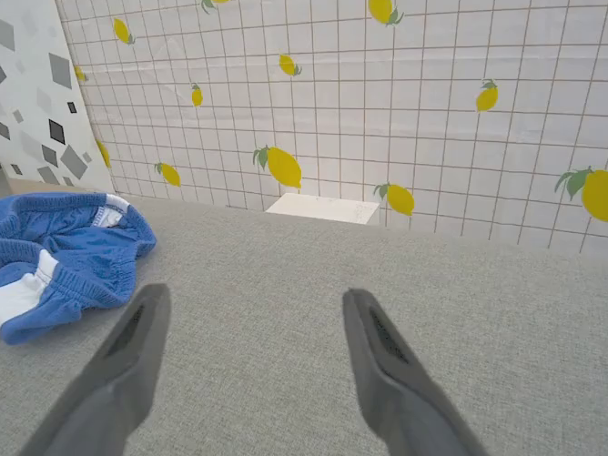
For the log: distance between the spot at x=55, y=383 and the spot at x=487, y=85? (Unit: centimeters)
Answer:
76
What depth does the camera see the spot at x=218, y=201 at? (Unit: centimeters)
Answer:
113
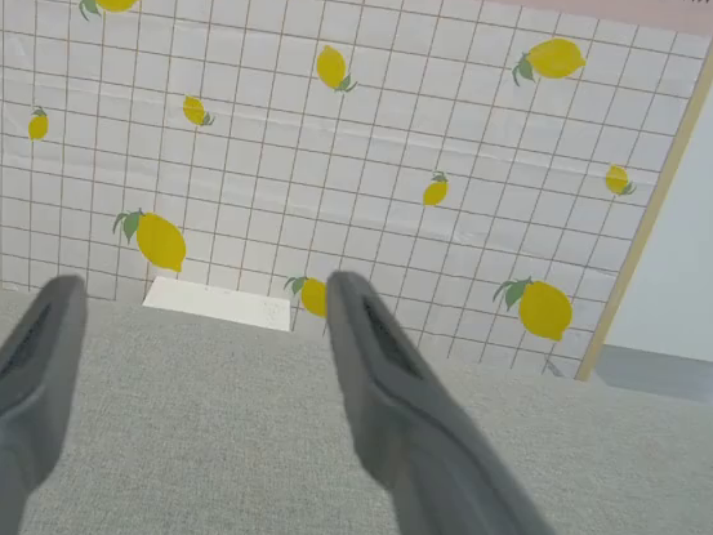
For the log: distance between the spot at x=440, y=432 and the spot at x=366, y=236? (Unit: centimeters)
Answer:
89
What depth does the camera see the spot at x=614, y=526 at? (Unit: centimeters)
Answer:
36
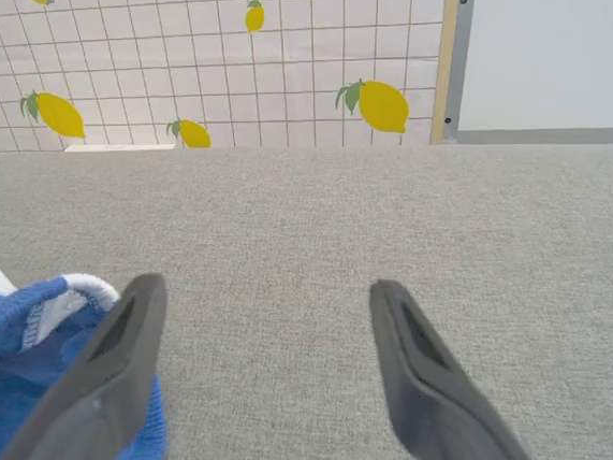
For the log: distance between the spot at x=335, y=18 and the spot at x=20, y=131? (Unit: centimeters)
Answer:
62
What depth does the camera see the spot at x=20, y=131 at? (Unit: centimeters)
Answer:
97
